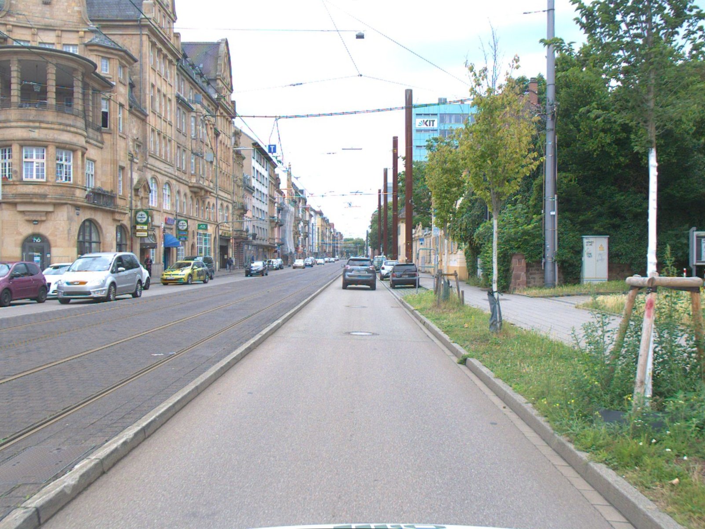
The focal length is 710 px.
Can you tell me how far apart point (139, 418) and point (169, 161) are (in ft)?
196

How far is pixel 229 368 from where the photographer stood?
32.2ft

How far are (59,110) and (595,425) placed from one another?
45899 millimetres

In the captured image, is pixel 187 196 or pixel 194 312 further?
pixel 187 196

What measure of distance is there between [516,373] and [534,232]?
22.0 metres

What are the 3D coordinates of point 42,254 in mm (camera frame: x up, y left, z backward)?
(650, 20559, -47236)

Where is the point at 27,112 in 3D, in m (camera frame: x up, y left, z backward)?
(7.91, 17.77, -38.81)

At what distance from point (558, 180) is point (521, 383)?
23.6 meters

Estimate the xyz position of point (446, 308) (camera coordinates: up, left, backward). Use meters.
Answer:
(-1.23, -2.77, -20.98)

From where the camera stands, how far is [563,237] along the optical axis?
98.6 feet

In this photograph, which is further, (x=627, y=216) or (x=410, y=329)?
(x=627, y=216)

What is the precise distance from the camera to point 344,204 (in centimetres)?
5947

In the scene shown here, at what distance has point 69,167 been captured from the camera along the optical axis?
4057cm

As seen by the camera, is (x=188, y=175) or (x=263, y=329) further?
(x=188, y=175)

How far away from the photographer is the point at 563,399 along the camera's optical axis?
22.8 ft

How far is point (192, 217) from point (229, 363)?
62.4 meters

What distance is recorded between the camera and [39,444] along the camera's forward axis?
558 cm

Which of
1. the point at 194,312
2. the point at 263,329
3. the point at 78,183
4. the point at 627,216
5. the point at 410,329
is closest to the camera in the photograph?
the point at 263,329

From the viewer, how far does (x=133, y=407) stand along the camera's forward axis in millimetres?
6931

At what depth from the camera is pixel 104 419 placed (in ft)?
20.9

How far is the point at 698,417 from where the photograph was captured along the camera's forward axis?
18.0ft

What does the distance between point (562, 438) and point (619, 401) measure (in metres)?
0.60

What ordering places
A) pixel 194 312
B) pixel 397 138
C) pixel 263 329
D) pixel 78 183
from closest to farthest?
pixel 263 329 < pixel 194 312 < pixel 78 183 < pixel 397 138
